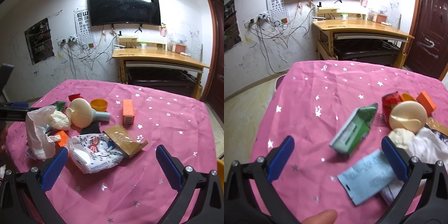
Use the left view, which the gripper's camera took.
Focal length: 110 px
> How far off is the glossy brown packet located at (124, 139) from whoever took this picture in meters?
Around 0.162 meters.
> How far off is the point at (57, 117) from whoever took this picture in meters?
Around 0.187 meters.
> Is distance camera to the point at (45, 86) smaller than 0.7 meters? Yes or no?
No.
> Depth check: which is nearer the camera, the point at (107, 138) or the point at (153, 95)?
The point at (107, 138).
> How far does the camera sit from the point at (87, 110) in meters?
Around 0.199 meters.
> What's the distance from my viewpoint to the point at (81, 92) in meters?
Around 0.342 meters.
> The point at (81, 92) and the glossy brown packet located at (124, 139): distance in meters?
Around 0.245 meters.
